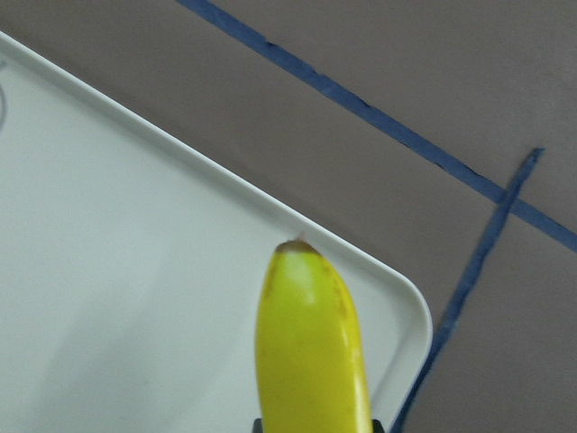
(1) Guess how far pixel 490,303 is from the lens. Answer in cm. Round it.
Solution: 25 centimetres.
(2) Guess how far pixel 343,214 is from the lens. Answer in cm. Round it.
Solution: 24 centimetres.
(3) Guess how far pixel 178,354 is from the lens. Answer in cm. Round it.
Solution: 23 centimetres.
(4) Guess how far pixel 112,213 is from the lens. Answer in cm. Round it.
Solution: 23 centimetres.
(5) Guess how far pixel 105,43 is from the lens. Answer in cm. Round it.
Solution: 23 centimetres.
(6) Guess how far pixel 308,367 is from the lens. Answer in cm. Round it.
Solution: 14 centimetres.
